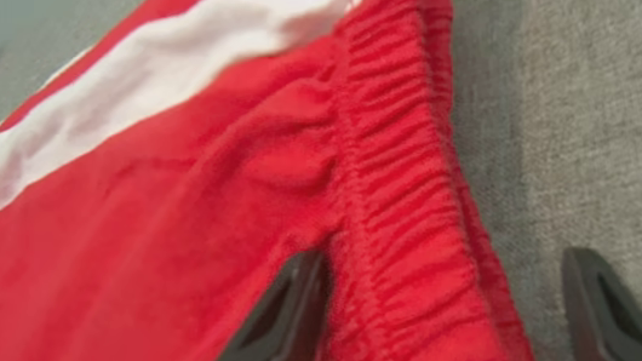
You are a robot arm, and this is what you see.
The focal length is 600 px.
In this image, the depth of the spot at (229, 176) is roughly 12.6 centimetres.
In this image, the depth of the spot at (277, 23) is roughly 13.5 centimetres.
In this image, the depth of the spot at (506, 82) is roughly 11.3 centimetres.
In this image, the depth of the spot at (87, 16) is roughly 32.5 centimetres.
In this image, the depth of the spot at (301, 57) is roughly 12.9 centimetres.
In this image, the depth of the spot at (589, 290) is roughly 8.0 centimetres.
